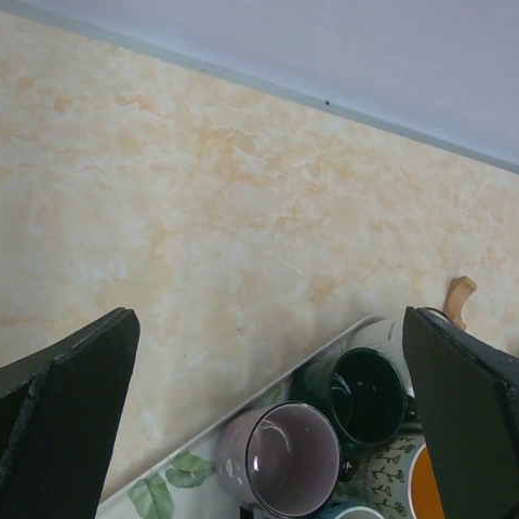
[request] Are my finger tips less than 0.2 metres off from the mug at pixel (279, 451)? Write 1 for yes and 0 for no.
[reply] 0
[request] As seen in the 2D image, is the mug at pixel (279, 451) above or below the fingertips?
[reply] below
